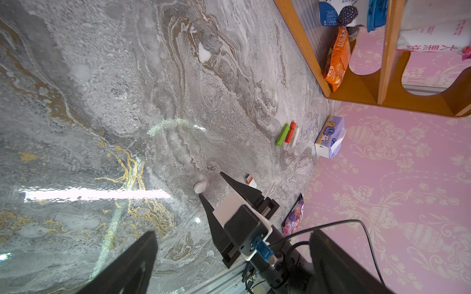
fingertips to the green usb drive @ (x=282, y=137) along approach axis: 13 inches
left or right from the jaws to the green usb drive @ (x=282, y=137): right
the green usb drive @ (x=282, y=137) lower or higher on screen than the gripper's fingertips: higher
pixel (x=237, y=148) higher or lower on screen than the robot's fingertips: higher
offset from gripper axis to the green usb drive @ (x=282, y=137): right by 5 inches, down by 3 inches
